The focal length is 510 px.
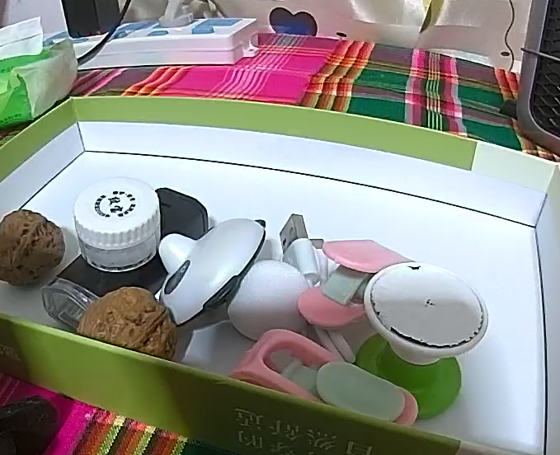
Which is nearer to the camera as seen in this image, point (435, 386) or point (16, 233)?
point (435, 386)

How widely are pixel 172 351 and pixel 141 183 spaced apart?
2.19 inches

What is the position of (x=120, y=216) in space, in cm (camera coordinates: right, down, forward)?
(-4.7, -0.5, 14.8)

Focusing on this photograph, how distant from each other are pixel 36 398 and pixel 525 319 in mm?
165

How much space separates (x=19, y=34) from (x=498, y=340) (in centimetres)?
35.8

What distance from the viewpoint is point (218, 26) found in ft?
1.382

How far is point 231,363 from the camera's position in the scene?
15.1cm

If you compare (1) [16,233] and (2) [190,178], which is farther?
(2) [190,178]

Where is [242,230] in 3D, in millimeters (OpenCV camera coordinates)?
(-12, 1, 160)

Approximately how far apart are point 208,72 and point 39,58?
12.8 centimetres

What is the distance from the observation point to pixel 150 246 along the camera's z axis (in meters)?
0.156

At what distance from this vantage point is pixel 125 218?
0.148 metres

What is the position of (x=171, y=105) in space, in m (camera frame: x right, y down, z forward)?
(-0.051, -0.062, 0.240)

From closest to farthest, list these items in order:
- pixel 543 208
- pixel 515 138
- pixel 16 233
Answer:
pixel 16 233
pixel 543 208
pixel 515 138

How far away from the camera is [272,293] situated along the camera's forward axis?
0.148m

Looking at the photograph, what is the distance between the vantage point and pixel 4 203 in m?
0.218

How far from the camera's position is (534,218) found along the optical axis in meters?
0.211

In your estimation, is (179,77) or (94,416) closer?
(94,416)

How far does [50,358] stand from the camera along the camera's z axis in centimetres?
12.7

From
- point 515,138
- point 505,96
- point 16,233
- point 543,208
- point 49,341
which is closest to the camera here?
point 49,341

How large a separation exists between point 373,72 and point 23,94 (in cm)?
26.0

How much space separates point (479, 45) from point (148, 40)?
0.967 feet

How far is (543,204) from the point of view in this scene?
203 mm
